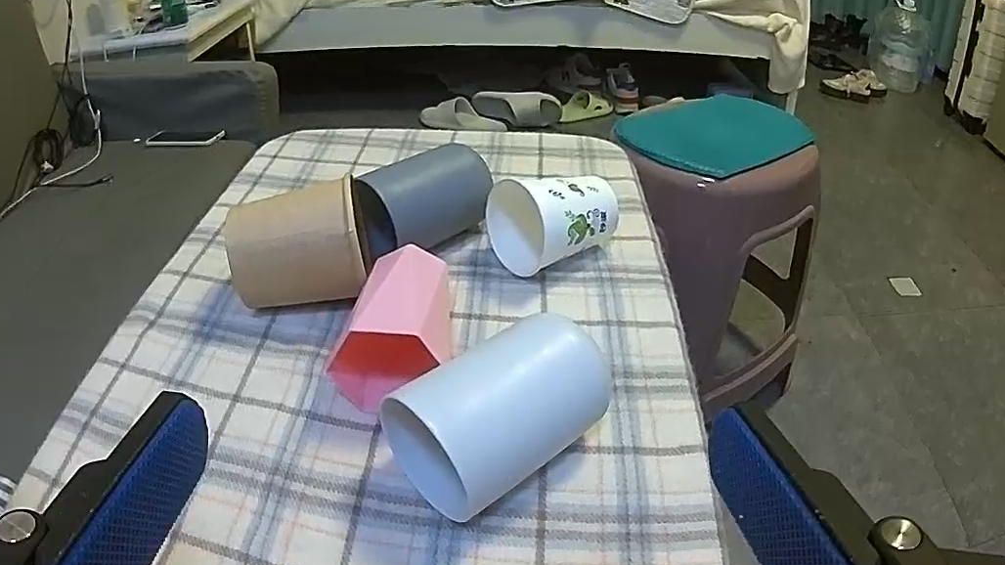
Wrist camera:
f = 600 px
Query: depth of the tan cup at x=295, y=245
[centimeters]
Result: The tan cup at x=295, y=245 sits about 37.0 cm away.
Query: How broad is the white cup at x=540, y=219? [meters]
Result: That'd be about 0.058 m.
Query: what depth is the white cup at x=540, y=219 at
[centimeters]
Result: 40.5 cm.
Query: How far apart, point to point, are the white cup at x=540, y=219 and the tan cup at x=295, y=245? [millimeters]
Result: Best guess: 162 mm.
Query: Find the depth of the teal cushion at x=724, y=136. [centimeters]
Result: Maybe 74.0 cm.
